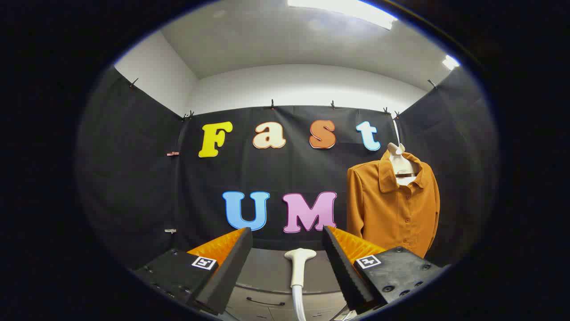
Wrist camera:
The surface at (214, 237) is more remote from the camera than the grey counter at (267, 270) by 48.5 centimetres.
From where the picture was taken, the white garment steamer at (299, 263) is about 36.2 centimetres away.
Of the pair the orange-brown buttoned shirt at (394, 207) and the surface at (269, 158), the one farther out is the surface at (269, 158).
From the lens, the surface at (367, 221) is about 37.5 centimetres away.
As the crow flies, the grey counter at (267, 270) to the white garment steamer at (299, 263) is 12.9 centimetres.
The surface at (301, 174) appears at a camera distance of 97.1 centimetres.
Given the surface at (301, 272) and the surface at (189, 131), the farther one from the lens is the surface at (189, 131).
